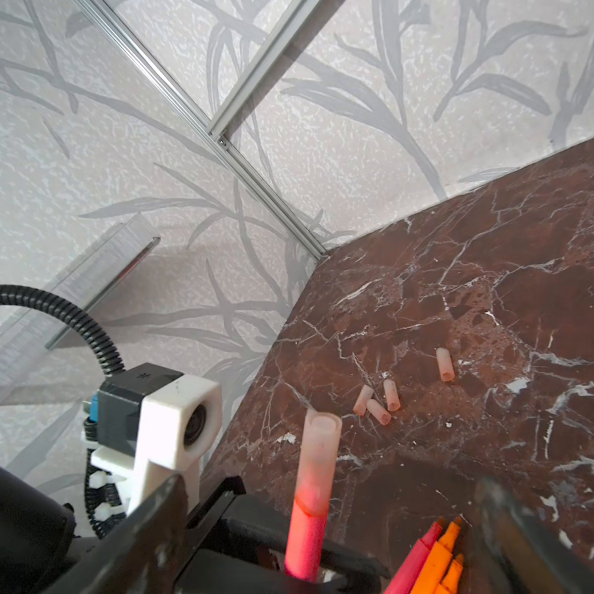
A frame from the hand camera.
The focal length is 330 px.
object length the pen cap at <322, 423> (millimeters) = 38
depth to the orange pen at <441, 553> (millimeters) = 274
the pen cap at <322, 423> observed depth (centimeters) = 13.0
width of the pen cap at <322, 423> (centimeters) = 1.4
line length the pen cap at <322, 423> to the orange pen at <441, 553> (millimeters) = 229
